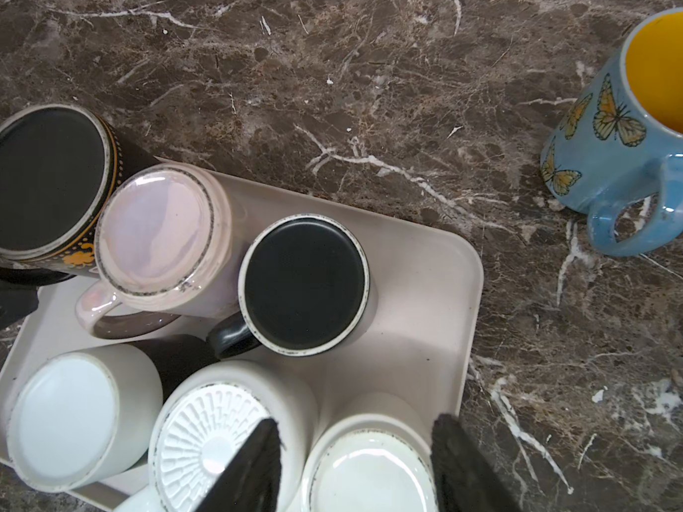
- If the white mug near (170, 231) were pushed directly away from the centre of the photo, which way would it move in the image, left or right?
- Left
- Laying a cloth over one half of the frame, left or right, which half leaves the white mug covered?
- Left
